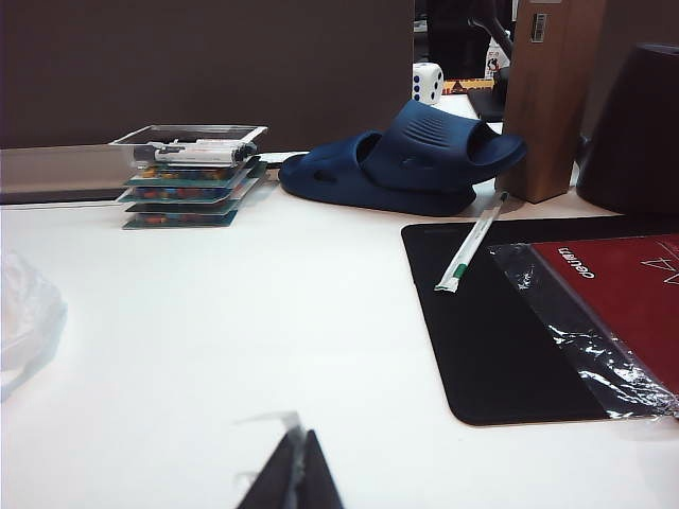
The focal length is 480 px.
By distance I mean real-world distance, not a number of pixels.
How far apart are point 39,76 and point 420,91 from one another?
2.459ft

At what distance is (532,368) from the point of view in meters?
0.333

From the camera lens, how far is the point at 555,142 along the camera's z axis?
573 millimetres

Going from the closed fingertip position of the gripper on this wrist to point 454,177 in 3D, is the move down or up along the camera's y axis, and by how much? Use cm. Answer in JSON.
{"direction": "up", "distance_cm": 12.2}

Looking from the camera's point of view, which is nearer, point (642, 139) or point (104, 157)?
point (642, 139)

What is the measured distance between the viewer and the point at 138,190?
59.8 cm

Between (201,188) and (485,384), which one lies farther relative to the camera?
(201,188)

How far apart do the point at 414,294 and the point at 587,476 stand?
0.652ft

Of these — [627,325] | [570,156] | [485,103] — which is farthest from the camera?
[485,103]

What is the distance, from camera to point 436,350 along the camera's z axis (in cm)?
35.5

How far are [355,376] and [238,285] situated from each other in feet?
0.553

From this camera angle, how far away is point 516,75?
0.569 metres

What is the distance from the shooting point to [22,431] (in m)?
0.306

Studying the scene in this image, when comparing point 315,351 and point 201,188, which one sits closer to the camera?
point 315,351

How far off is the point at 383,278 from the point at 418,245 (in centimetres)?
7.2

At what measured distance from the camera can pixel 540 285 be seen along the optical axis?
0.420 meters

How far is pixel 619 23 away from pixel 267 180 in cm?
51.2

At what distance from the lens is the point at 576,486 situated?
10.07 inches

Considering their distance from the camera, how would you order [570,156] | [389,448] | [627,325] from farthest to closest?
[570,156], [627,325], [389,448]

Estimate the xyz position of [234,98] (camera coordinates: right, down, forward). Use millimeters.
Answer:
(-165, -231, 722)

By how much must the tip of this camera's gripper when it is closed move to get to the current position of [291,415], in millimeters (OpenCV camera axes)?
(-26, 67, 214)

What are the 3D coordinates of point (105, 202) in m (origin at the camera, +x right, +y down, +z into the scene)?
(-0.330, -0.070, 0.667)

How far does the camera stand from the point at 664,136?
509 mm

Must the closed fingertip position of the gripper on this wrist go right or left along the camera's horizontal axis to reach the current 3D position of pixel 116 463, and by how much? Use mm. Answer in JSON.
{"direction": "left", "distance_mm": 125}

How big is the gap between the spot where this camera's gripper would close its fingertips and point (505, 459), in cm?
21.8

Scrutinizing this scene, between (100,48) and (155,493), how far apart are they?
0.646m

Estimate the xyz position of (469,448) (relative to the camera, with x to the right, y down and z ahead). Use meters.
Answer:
(0.072, 0.113, 0.280)
